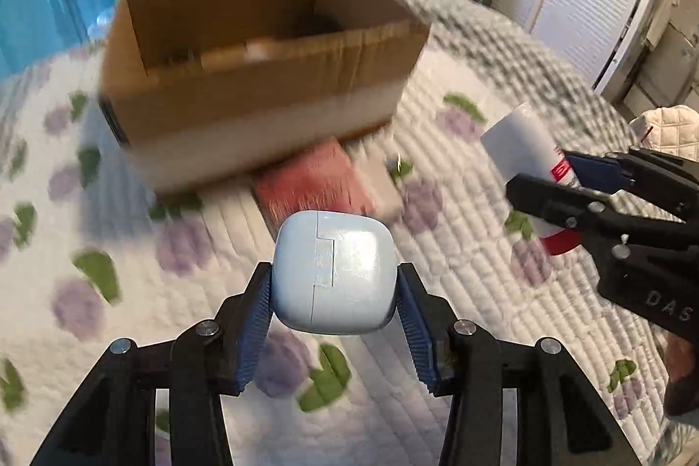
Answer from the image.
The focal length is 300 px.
If you could just squeeze the white charger through an opening, would the cardboard box near x=229, y=68 make it through that same opening?
Answer:
No.
Would the cardboard box near x=229, y=68 appear on the right or left if this photo were shown unmirrored?
Answer:
Left.
